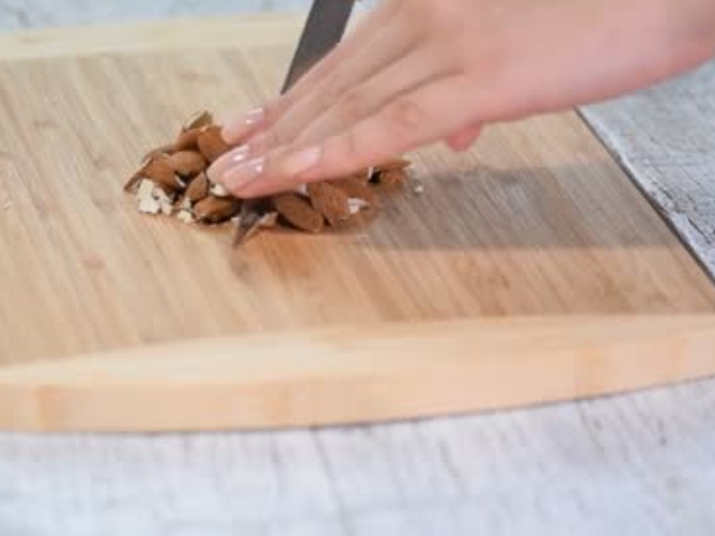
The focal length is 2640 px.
From where the picture was taken, the cutting board at x=274, y=303 is about 0.79 m away.
The distance from the camera to the knife at x=311, y=47 is 0.87 m.
By my estimate, the almond pile at x=216, y=204 is 0.83 m from the camera.
distance from the almond pile at x=216, y=204 to the surface at x=175, y=32 is roughly 0.15 m
By my estimate, the surface at x=162, y=268 is 0.81 m from the camera.
The estimated distance from the surface at x=560, y=127 to the cutting board at x=274, y=303 is 0.16 m.
